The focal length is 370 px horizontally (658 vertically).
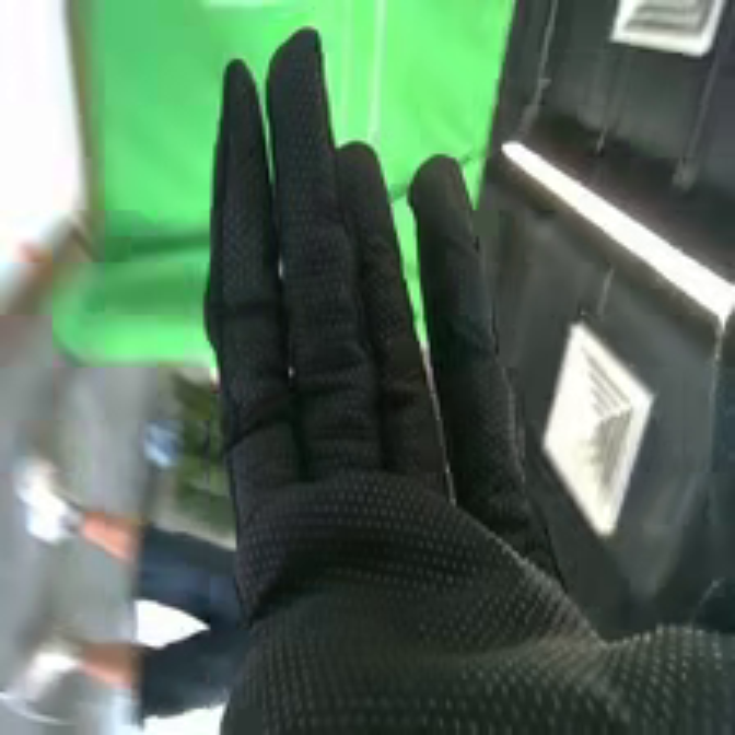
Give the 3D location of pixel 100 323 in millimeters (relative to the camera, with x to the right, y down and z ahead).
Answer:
(-992, -85, 1342)

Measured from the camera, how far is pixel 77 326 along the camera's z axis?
132.9 centimetres

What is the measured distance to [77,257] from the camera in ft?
1.245

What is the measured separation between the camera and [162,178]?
1.252m

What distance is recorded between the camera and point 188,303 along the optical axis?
4.568ft

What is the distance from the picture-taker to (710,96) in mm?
1518

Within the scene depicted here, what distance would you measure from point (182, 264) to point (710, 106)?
2137 mm

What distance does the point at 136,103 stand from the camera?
3.828 feet

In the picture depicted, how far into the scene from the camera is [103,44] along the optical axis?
1.098 metres

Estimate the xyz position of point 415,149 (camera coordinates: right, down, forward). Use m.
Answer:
(0.171, -0.476, 1.454)

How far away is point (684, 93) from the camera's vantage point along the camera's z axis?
1610mm

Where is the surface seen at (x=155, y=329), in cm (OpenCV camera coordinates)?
(-81.4, -7.4, 139.0)

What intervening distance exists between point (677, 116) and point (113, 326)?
2398 mm

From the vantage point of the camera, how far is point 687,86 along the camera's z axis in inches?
62.93
